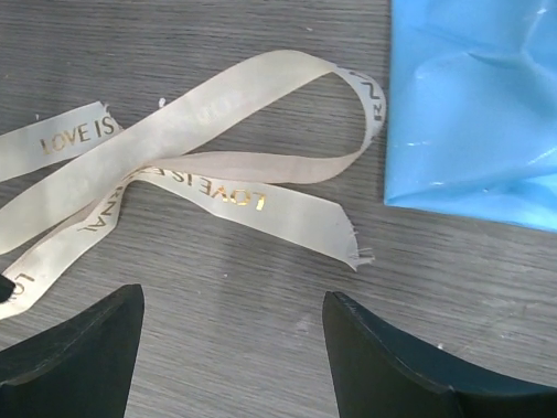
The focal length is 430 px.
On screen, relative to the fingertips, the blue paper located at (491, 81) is higher.
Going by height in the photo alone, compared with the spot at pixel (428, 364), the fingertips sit higher.
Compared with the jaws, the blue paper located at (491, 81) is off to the right.
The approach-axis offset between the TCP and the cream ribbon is 9.9 centimetres.
